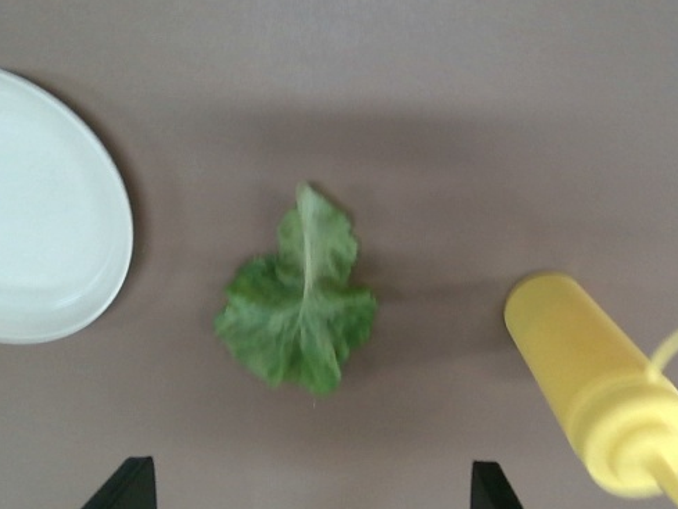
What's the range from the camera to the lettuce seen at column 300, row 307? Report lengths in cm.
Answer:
39.9 cm
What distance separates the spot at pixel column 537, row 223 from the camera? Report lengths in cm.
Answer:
39.4 cm
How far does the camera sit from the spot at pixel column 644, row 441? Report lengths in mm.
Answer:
257 mm
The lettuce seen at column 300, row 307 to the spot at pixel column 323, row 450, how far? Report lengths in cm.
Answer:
15.5 cm
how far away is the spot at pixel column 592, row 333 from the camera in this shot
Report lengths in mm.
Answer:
319 mm
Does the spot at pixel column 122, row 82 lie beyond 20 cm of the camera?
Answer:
yes
